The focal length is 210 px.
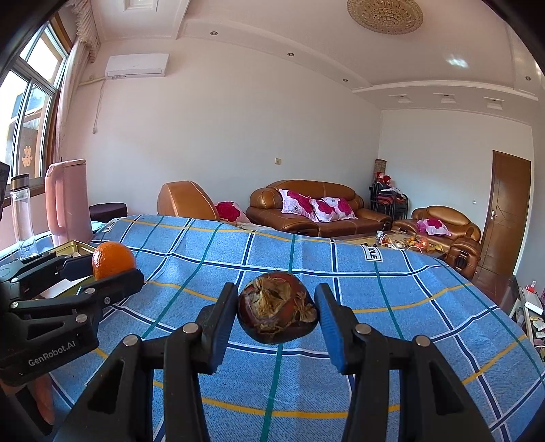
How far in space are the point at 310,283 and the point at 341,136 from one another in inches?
145.41

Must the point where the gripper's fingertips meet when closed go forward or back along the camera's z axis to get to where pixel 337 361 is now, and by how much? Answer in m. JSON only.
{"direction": "back", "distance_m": 0.064}

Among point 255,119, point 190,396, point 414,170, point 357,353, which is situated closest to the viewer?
point 190,396

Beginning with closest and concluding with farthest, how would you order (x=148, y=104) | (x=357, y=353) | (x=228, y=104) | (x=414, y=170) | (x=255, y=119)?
(x=357, y=353) → (x=148, y=104) → (x=228, y=104) → (x=255, y=119) → (x=414, y=170)

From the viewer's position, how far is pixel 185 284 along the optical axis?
0.303 m

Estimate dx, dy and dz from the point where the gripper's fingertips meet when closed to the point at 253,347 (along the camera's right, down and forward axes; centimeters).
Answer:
(-2.5, 8.8, 7.5)

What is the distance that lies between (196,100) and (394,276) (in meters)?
2.713

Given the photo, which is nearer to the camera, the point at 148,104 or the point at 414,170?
the point at 148,104

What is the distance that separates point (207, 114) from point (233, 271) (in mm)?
2534

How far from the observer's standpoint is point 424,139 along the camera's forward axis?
299.3 centimetres

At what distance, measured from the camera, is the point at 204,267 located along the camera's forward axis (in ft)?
1.142

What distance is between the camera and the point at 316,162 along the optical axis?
320.8 centimetres

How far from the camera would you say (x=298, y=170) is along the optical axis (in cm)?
308.8

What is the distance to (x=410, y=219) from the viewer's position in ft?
10.015

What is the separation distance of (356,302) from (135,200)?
2.575 metres

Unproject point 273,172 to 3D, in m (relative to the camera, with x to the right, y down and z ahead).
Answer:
(-0.024, -0.883, 2.898)

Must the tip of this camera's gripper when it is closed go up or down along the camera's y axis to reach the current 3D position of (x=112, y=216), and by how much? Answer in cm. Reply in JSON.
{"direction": "up", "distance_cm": 20.9}

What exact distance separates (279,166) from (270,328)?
9.867 feet

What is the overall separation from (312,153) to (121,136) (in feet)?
9.059

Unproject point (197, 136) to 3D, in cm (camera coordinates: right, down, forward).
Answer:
(-95.1, -118.7, 222.9)

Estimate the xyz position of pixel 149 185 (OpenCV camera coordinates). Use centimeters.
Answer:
(-148.6, -58.1, 211.4)

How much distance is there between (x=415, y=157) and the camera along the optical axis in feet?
10.640

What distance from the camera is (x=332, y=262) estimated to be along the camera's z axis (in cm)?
35.3

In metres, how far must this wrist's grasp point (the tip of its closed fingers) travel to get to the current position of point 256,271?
0.218

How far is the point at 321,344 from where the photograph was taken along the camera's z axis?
0.696 feet

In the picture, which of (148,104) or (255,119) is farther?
(255,119)

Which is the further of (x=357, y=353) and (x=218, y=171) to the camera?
(x=218, y=171)
